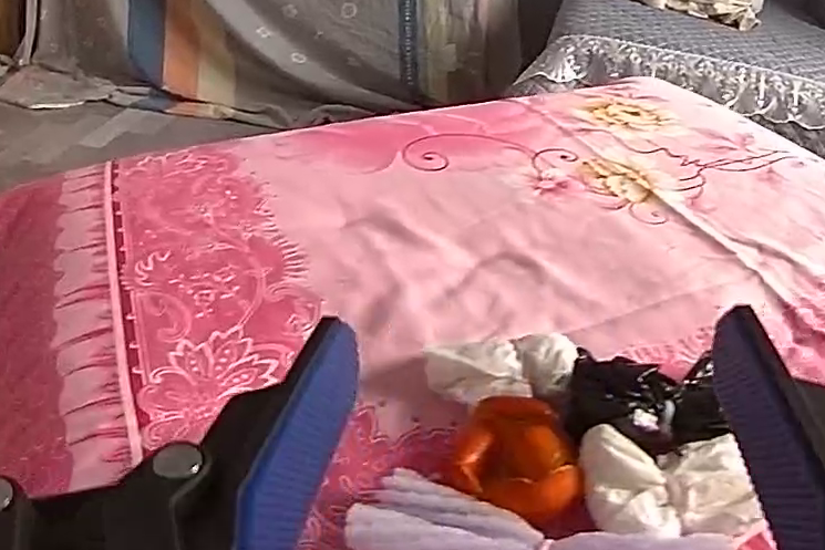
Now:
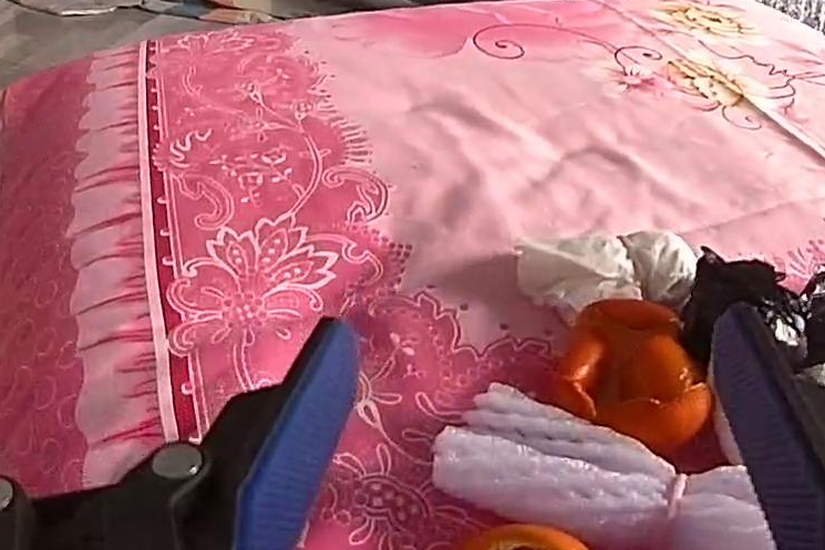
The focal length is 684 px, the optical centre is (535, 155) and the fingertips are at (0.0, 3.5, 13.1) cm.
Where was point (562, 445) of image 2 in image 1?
[449, 517]
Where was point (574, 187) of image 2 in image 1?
[484, 293]
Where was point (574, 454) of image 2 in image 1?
[458, 524]
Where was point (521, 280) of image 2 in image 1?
[429, 380]
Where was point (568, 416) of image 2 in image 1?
[458, 494]
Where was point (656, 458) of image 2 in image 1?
[526, 526]
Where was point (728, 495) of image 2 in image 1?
out of view
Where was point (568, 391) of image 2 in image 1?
[459, 473]
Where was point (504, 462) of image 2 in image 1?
[398, 530]
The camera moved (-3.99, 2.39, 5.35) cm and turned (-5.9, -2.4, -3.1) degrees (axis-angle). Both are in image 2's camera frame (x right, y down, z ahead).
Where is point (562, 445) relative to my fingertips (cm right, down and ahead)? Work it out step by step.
In image 1: (449, 517)
Lens distortion: too large to triangulate
Estimated depth: about 20.7 cm
Right of the camera: about 0.9 cm
Down from the camera: about 9.4 cm
From the fingertips = (right, down, depth) - fingertips = (0.9, 9.4, 20.7) - (0.0, 3.5, 13.1) = (0.9, 5.9, 7.6) cm
Between the fingers? no
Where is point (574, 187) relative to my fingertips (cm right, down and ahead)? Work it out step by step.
In image 1: (484, 293)
Lens distortion: small
With the camera's turn undone = (484, 293) rotated by (5.9, 2.4, 3.1) degrees = (508, 219)
Disparity in x = 508 - 574 = -66 px
Pixels from centre = 508 - 535 = -27 px
Depth = (focal length * move right - pixels from centre * move ahead) / disparity = (684 * (-3.99) - (-27) * 5.35) / (-66) = (-2729.16 - (-144.45)) / (-66) = -2584.71 / (-66) = 39.2 cm
Right of the camera = (x - centre x) * depth / focal length = (574 - 535) * 39.2 / 684 = 2.2 cm
Down from the camera = (y - centre y) * depth / focal length = (187 - 155) * 39.2 / 684 = 1.8 cm
From the fingertips = (right, down, depth) - fingertips = (2.2, 1.8, 39.2) - (0.0, 3.5, 13.1) = (2.2, -1.7, 26.1) cm
Between the fingers? no
